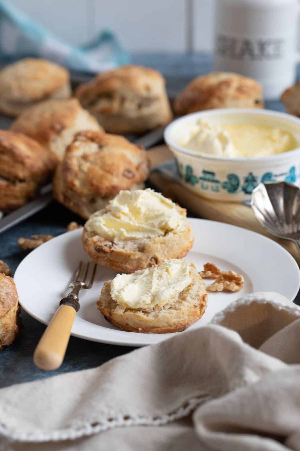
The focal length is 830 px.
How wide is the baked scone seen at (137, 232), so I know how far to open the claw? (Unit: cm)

about 7.1 centimetres

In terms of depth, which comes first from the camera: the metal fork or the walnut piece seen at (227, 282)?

the metal fork

